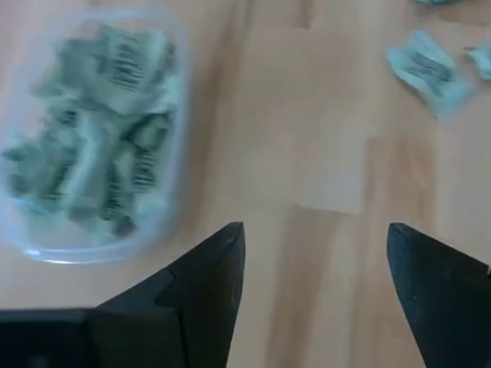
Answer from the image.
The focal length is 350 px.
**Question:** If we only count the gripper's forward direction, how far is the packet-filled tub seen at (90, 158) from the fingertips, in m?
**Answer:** 0.072 m

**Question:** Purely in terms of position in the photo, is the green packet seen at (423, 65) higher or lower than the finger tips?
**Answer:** Higher

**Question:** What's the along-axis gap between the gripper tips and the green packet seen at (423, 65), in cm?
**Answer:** 14.0 cm

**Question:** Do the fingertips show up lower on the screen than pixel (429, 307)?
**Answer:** Nope

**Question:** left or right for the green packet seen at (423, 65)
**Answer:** Right

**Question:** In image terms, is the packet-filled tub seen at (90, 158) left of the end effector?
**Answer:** Yep

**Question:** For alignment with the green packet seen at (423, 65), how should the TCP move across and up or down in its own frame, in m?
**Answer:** 0.078 m to the right / 0.046 m up

